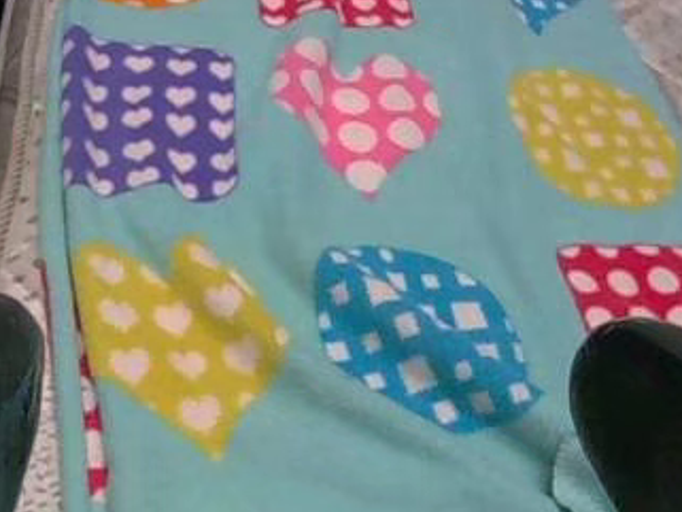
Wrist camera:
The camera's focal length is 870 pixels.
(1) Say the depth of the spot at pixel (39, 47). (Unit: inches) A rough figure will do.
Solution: 22 inches
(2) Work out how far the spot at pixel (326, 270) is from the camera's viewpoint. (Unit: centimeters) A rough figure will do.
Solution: 48 centimeters
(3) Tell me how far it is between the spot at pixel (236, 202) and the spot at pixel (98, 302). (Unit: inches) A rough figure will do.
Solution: 4 inches
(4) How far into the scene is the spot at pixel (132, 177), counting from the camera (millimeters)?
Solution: 502 millimeters
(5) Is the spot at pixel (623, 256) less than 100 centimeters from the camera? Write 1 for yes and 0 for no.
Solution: 1
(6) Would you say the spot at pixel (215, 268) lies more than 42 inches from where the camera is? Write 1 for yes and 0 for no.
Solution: 0
